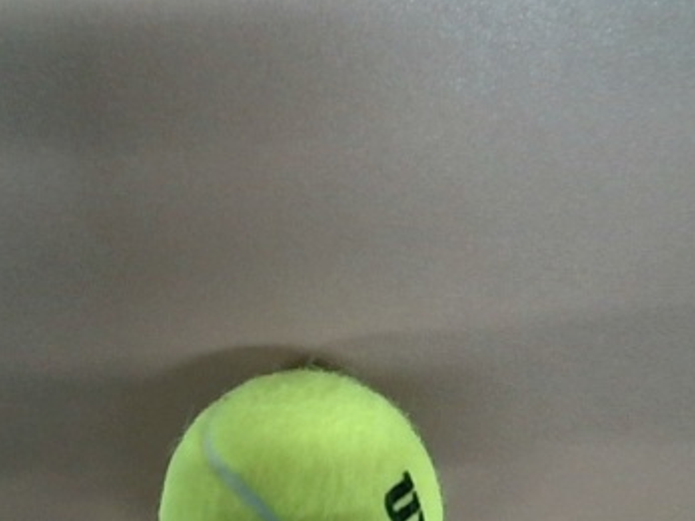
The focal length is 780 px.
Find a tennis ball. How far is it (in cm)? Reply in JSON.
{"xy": [301, 499], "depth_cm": 15.7}
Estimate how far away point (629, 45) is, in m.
0.183
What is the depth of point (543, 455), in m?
0.218
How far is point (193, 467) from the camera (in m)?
0.168
